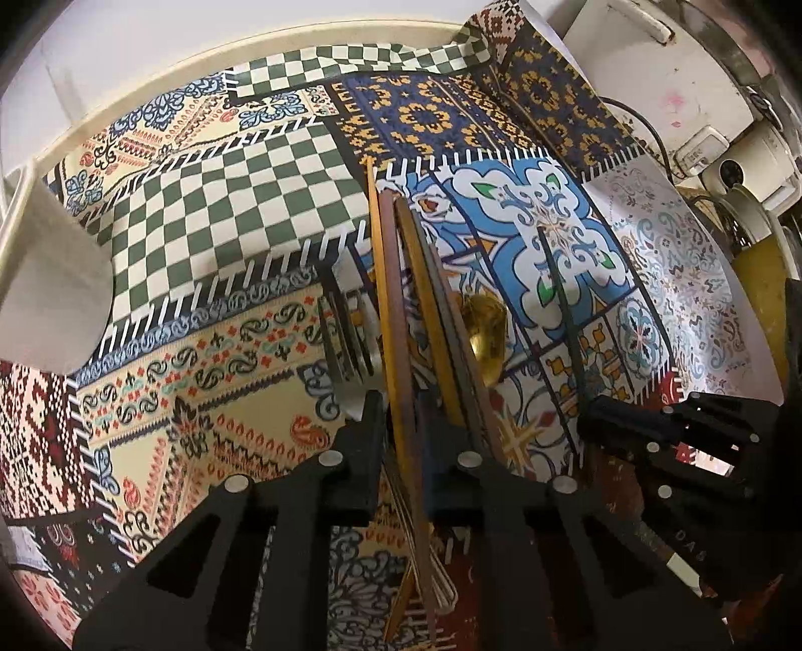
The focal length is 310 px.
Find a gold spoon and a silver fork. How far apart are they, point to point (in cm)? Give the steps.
Gold spoon: pixel (486, 326), depth ≈ 14.3 cm
Silver fork: pixel (346, 341), depth ≈ 14.0 cm
Offset in the image plane ≈ 6.6 cm
Depth offset = 14.3 − 14.0 = 0.3 cm
Straight-line distance = √(offset in the image plane² + depth offset²) = √(6.6² + 0.3²) = 6.6 cm
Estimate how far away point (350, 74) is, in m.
0.198
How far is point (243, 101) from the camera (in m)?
0.173
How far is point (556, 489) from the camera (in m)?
0.063
